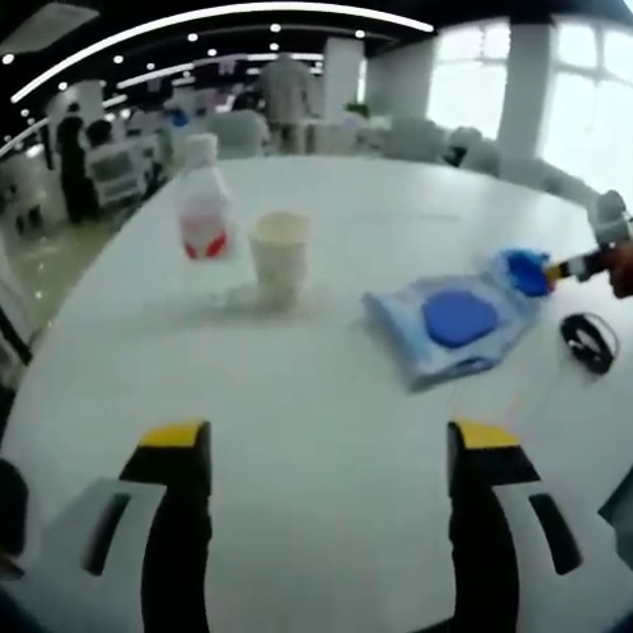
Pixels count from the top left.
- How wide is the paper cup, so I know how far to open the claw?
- 5cm
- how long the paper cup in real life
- 10cm
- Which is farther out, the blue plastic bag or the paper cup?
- The blue plastic bag
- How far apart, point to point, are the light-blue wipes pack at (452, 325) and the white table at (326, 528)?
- 22cm
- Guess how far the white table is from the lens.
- 14cm
